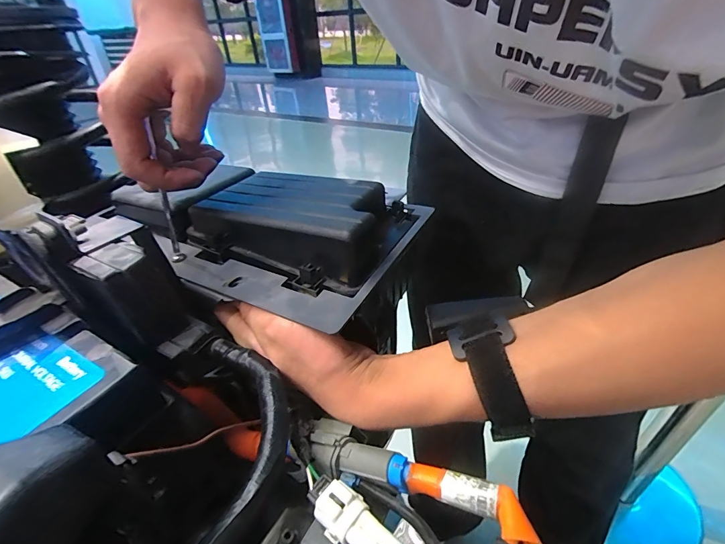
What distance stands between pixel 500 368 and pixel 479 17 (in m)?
0.195

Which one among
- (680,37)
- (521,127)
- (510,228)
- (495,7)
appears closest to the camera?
(680,37)

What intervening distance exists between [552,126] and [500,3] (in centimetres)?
17.8

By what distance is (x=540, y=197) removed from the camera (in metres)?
0.378

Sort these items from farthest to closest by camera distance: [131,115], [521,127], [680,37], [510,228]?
[510,228], [521,127], [131,115], [680,37]

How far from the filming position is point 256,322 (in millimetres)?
243

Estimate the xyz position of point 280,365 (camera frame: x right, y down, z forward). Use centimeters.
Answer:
(-4.9, 5.6, 23.0)

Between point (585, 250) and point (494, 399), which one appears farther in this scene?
point (585, 250)

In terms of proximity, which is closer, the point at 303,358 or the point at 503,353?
the point at 503,353

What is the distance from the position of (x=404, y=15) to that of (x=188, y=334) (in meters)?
0.250

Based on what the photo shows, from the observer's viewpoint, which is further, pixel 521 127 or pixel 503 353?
pixel 521 127

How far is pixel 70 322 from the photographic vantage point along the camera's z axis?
215mm

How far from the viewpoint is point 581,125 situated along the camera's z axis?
0.322 meters

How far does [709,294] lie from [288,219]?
232 millimetres

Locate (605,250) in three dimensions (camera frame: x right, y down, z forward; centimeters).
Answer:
(25.1, -2.3, 36.8)

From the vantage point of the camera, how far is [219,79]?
0.847 feet

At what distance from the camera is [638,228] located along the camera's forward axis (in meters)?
0.355

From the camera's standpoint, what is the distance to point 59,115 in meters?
0.418

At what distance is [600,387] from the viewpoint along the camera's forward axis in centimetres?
16.9

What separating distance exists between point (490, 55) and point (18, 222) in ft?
1.214

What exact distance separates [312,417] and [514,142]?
0.306 m

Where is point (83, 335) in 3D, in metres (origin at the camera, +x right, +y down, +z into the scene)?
(-0.153, 0.035, 0.216)

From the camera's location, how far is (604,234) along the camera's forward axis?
14.29 inches
